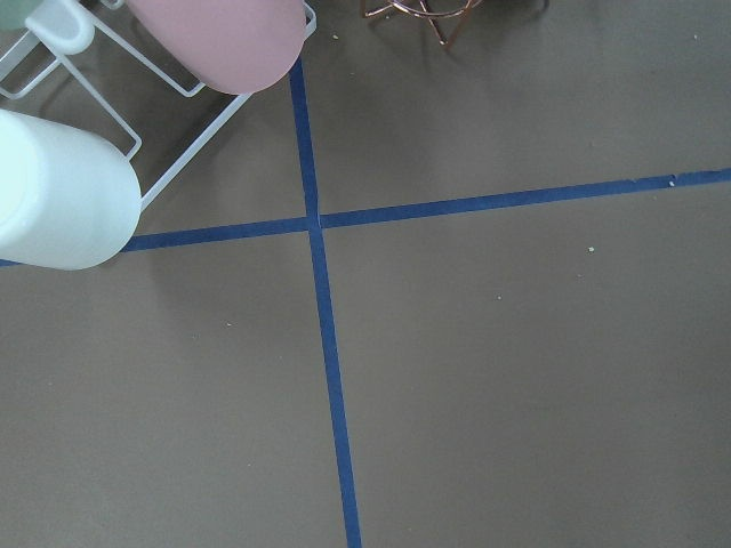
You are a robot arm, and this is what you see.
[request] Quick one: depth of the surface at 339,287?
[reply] approx. 36.8 centimeters
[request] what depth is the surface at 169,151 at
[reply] approx. 35.7 centimeters
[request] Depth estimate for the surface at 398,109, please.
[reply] approx. 36.8 centimeters
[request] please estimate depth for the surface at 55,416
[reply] approx. 35.7 centimeters
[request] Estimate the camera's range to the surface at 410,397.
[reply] approx. 37.3 centimeters
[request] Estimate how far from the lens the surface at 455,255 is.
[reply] approx. 37.4 centimeters
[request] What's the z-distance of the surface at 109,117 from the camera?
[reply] approx. 35.4 centimeters
